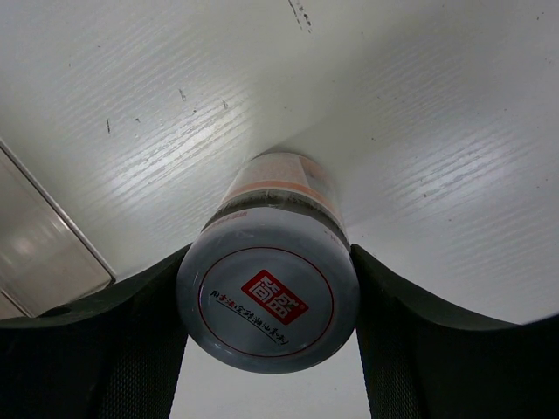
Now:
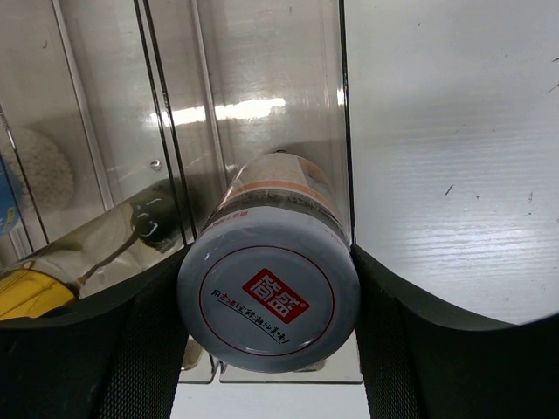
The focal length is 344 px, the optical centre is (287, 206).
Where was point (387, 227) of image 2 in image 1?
[87, 189]
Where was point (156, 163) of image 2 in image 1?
out of view
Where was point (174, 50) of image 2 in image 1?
out of view
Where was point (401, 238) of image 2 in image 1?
[107, 194]
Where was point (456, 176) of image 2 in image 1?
[103, 110]
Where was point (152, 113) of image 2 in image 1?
out of view
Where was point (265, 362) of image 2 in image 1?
moved
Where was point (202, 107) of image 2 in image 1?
out of view
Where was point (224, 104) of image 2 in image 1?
out of view
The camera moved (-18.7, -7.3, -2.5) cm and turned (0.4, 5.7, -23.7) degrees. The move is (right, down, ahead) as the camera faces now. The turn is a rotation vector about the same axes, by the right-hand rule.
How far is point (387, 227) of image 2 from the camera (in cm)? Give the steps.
Match in image 1: (87, 189)
Lens distortion: small
With the camera's turn undone = (87, 189) rotated by (-0.4, -5.7, 23.7) degrees = (65, 99)
Parallax in x = 65 − 387 = -322 px
Pixels from centre = 65 − 287 = -222 px
Depth = (focal length × move right − pixels from centre × move ahead) / parallax = (344 × (-18.7) − (-222) × (-2.5)) / (-322) = (-6432.8 − 555) / (-322) = -6987.8 / (-322) = 21.7 cm
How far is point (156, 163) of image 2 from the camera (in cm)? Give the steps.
Match in image 1: out of view, so can't triangulate
Estimated depth ≈ 21.9 cm
